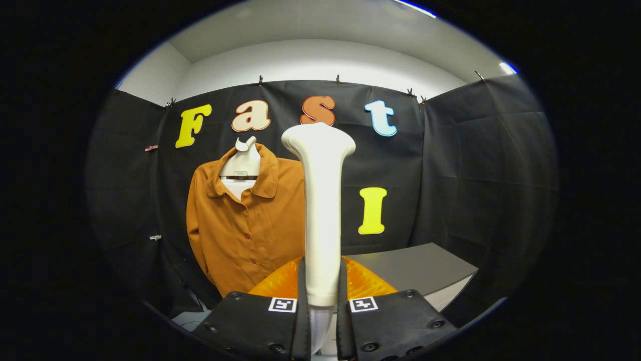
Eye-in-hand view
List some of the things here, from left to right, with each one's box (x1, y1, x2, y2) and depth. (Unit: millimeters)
- black curtain: [157, 81, 423, 307]; 918 mm
- brown button-up shirt: [186, 143, 305, 297]; 420 mm
- white clothes hanger: [219, 136, 260, 179]; 448 mm
- yellow letter: [232, 100, 270, 132]; 823 mm
- yellow letter: [358, 187, 387, 235]; 912 mm
- light blue letter: [365, 100, 397, 136]; 890 mm

